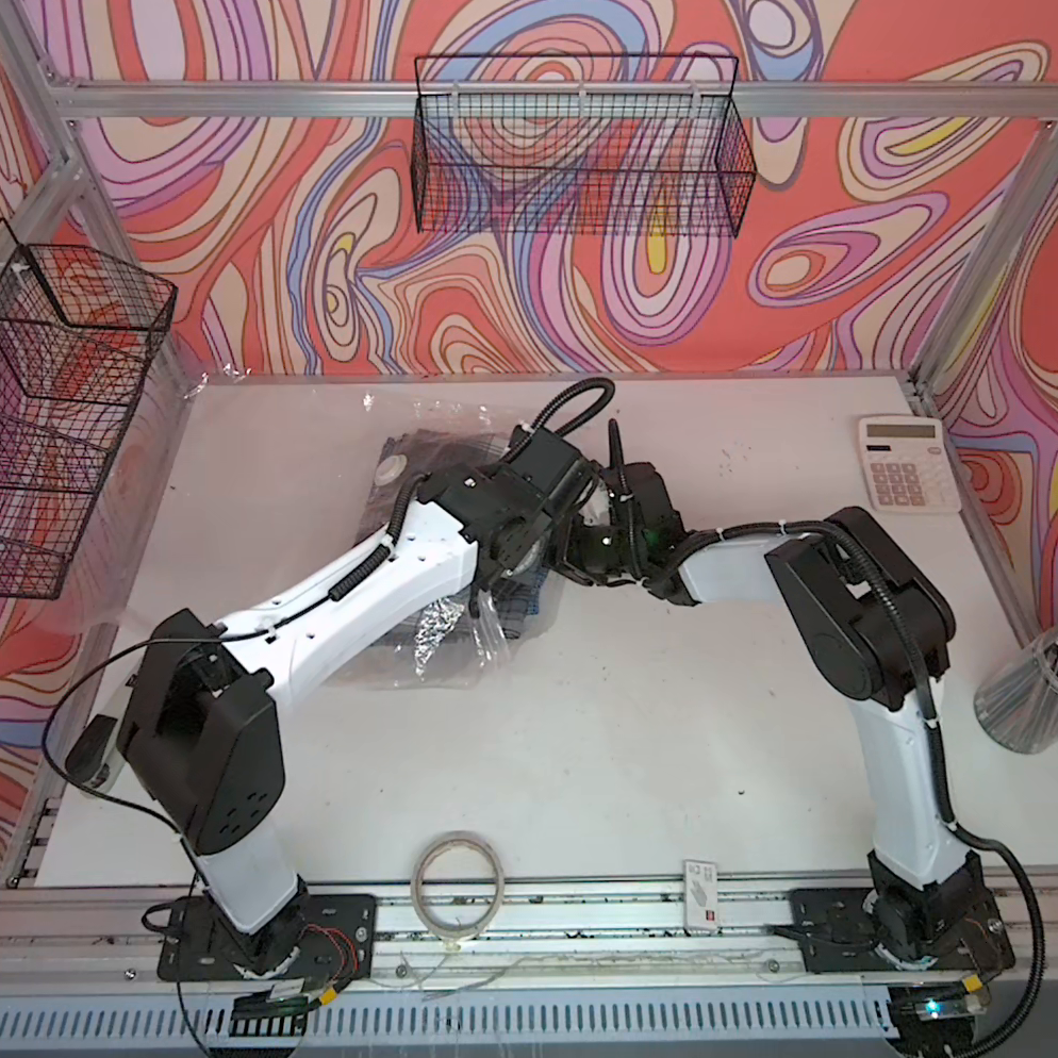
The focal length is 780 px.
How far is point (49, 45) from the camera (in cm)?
86.9
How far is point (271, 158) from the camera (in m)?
0.989
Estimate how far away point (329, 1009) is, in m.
0.712
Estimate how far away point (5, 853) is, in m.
0.840
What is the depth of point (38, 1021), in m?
0.710
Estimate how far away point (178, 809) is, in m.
0.456
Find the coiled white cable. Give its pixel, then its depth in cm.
(450, 932), 74.0 cm
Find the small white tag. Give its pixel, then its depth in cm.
(698, 879), 76.9 cm
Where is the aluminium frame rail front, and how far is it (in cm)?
(693, 970), 73.1 cm
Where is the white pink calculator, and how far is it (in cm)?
(906, 459), 109.2 cm
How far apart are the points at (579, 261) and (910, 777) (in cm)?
76.2
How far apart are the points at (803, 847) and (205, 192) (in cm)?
105.0
